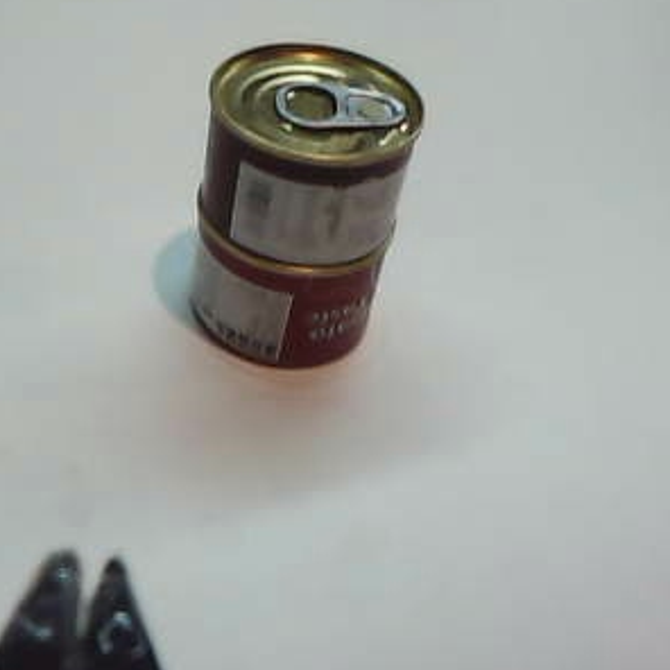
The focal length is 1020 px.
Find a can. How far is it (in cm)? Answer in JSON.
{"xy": [315, 125], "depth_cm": 24.9}
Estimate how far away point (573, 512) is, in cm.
25.2
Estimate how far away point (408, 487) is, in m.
0.254
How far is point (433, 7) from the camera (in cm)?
46.4
